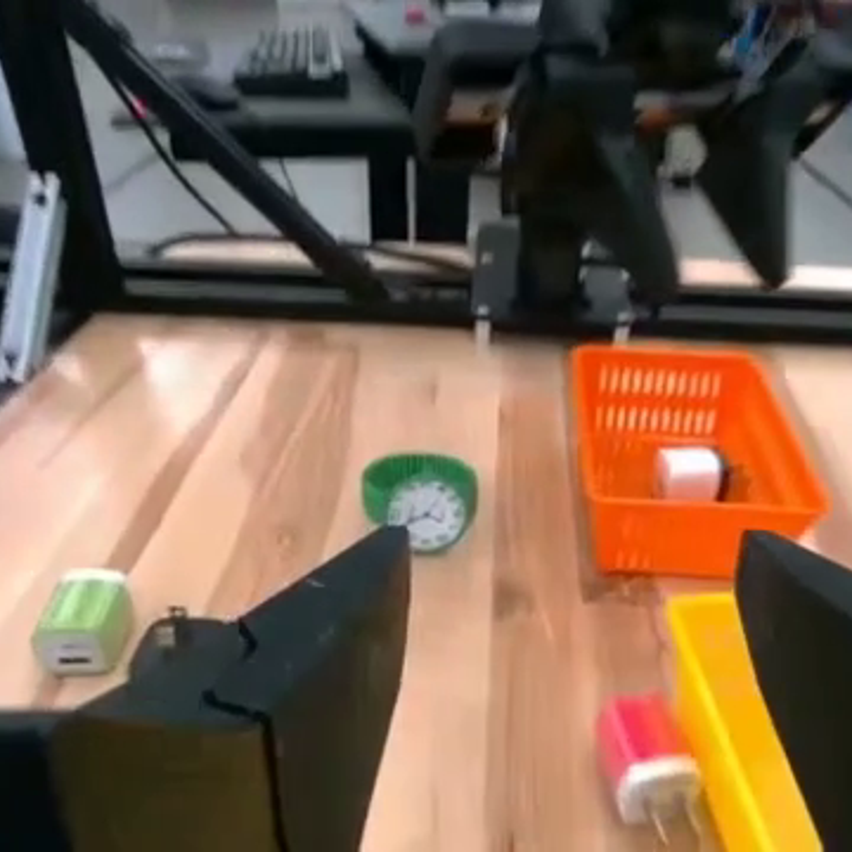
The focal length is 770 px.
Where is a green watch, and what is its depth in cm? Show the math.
Position in the image: (420, 493)
Edges: (363, 504), (476, 504)
Apparent size = 476 - 363 = 113 px
True size ≈ 5.8 cm
Depth = focal length × true size / apparent size = 770 × 5.8 / 113 = 39.5 cm
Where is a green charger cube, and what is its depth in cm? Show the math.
Position in the image: (84, 628)
Edges: (63, 675), (111, 572)
Apparent size = √((111 - 63)² + (675 - 572)²) = 114 px
True size ≈ 4.5 cm
Depth = focal length × true size / apparent size = 770 × 4.5 / 114 = 30.4 cm
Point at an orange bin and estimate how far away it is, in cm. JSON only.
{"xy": [661, 398], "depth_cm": 48.9}
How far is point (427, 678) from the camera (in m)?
0.333
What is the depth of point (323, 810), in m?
0.072
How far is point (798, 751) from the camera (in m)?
0.089
